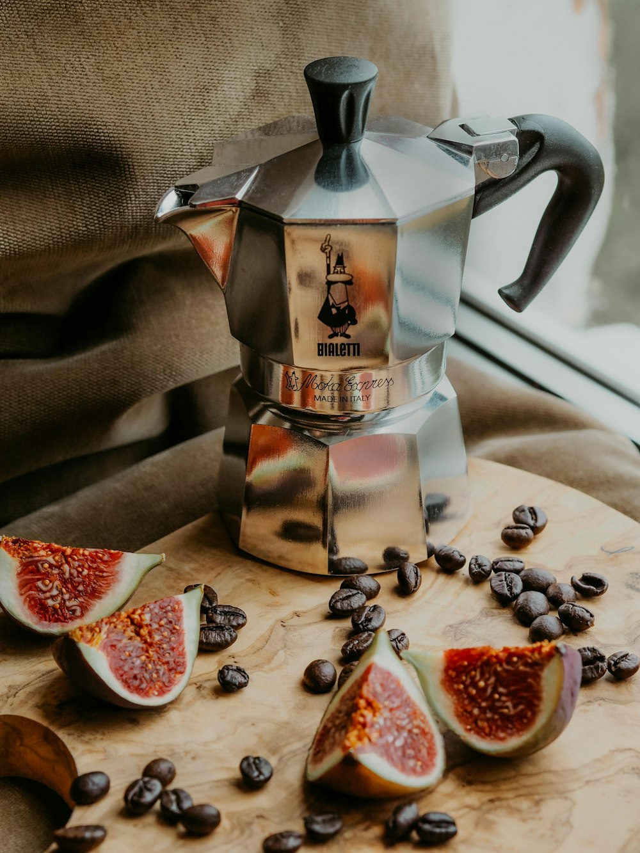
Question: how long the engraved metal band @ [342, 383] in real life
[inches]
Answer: 2.4

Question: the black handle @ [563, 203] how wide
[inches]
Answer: 1.5

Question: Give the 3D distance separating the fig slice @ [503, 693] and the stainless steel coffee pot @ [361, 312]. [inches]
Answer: 4.6

